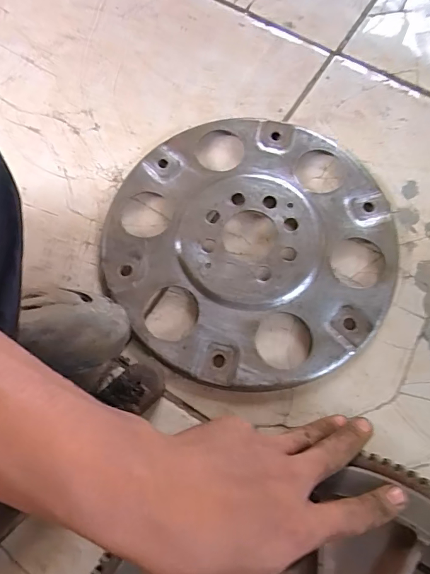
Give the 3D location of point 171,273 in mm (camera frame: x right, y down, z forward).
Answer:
(-38, -12, 379)

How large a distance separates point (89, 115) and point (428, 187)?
1.142ft

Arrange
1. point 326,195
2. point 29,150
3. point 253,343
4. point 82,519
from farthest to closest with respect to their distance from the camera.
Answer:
point 29,150 → point 326,195 → point 253,343 → point 82,519

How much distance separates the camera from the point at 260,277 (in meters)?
0.374

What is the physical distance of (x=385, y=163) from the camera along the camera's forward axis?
41.0 cm

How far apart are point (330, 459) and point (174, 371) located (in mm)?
142

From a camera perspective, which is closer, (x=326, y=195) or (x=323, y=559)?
(x=323, y=559)

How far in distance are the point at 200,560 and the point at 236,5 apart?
54.1cm

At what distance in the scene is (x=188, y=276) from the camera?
1.236ft

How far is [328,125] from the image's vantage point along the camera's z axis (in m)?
0.426

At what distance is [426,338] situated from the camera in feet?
1.188

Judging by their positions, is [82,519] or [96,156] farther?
[96,156]

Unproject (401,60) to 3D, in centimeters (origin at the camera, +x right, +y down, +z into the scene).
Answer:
(19.3, -23.4, 44.1)

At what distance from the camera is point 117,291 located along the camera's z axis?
0.379 meters

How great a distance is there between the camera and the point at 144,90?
465 millimetres

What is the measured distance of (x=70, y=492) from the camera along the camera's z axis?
179 millimetres

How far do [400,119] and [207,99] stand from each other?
7.76 inches

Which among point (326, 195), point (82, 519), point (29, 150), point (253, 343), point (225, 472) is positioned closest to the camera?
point (82, 519)

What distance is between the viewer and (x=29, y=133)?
0.446m

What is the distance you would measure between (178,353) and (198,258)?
0.279 ft

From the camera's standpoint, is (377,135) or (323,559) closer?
(323,559)

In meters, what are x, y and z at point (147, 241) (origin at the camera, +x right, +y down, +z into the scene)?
(-0.062, -0.041, 0.392)

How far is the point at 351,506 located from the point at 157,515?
0.131m
